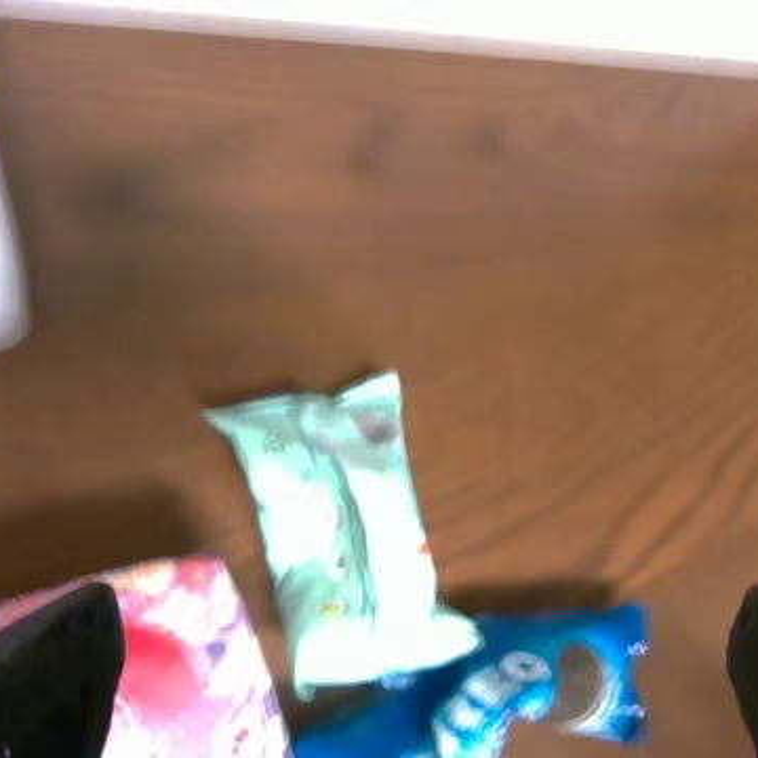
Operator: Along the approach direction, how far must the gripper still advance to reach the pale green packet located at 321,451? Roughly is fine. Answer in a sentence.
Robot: The axial distance from the jaws to the pale green packet located at 321,451 is 14 centimeters.
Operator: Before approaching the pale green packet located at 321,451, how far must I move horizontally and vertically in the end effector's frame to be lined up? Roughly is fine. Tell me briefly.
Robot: You'd move 4 centimeters left and 6 centimeters down.
